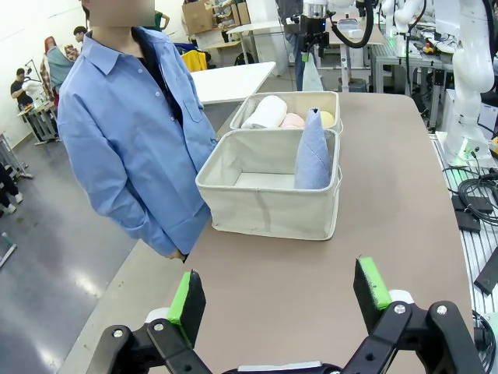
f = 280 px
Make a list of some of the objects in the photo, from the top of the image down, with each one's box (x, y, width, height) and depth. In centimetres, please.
- cardboard box: [182, 1, 32, 34], 367.6 cm
- cardboard box: [231, 2, 20, 24], 354.2 cm
- white table: [226, 21, 58, 44], 334.7 cm
- white table: [191, 62, 85, 42], 151.1 cm
- beige fabric storage basket: [230, 91, 112, 45], 83.7 cm
- rolled white towel: [241, 95, 46, 34], 78.3 cm
- rolled blue towel: [294, 108, 37, 81], 57.6 cm
- rolled yellow towel: [321, 111, 14, 17], 83.3 cm
- rolled pink towel: [279, 113, 26, 16], 82.0 cm
- beige fabric storage basket: [196, 129, 146, 111], 75.0 cm

